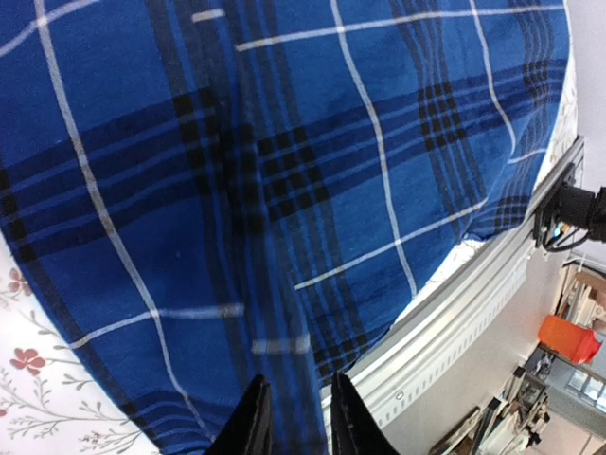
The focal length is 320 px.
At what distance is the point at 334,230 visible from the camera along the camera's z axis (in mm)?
166

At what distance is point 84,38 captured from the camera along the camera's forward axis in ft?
0.283

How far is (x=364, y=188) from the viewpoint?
16.7 centimetres

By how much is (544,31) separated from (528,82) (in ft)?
0.152

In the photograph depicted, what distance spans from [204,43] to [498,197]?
0.251 meters

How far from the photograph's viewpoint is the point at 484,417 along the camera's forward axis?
58.6 centimetres

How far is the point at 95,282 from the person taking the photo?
0.376 ft

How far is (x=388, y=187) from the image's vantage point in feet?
0.567

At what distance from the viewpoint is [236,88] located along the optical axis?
125mm

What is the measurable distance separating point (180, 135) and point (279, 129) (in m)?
0.046

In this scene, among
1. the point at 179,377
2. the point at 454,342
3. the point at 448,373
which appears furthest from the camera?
the point at 448,373

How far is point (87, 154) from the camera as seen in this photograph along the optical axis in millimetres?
102

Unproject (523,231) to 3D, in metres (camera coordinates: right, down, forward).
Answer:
(0.290, 0.011, 0.351)

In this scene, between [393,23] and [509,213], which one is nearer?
[393,23]

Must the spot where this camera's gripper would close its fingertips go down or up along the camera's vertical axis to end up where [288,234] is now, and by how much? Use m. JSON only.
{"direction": "up", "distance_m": 0.046}

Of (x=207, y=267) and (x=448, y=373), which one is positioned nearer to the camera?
(x=207, y=267)

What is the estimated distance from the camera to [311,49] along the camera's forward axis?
139 millimetres

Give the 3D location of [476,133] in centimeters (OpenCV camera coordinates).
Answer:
(11.5, -5.9, 18.4)

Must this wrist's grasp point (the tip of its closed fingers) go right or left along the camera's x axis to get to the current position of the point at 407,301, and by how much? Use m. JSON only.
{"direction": "right", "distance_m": 0.064}

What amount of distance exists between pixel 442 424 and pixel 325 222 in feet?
1.561

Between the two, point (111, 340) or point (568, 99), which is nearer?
point (111, 340)

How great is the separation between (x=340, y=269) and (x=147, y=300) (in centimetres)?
10.0

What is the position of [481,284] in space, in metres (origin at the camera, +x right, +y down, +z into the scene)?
(0.204, 0.069, 0.319)

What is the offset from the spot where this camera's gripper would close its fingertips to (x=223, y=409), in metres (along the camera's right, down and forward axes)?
(-0.043, 0.052, 0.063)

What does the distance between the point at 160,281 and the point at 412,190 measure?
0.142 meters

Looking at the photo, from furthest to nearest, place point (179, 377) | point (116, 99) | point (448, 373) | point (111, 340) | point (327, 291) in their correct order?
point (448, 373) → point (327, 291) → point (179, 377) → point (111, 340) → point (116, 99)

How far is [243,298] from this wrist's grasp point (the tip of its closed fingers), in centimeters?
6.1
